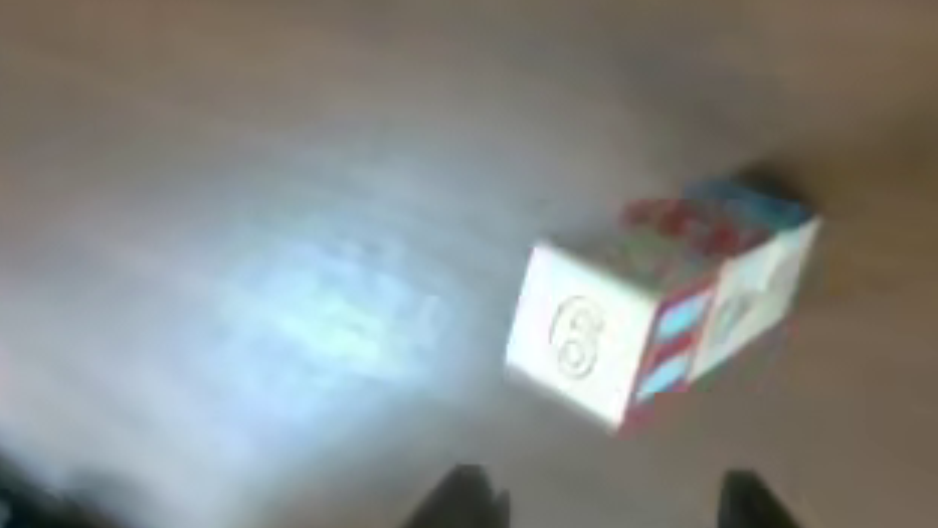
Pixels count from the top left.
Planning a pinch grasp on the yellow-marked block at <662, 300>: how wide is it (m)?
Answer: Around 0.042 meters, I'd say.
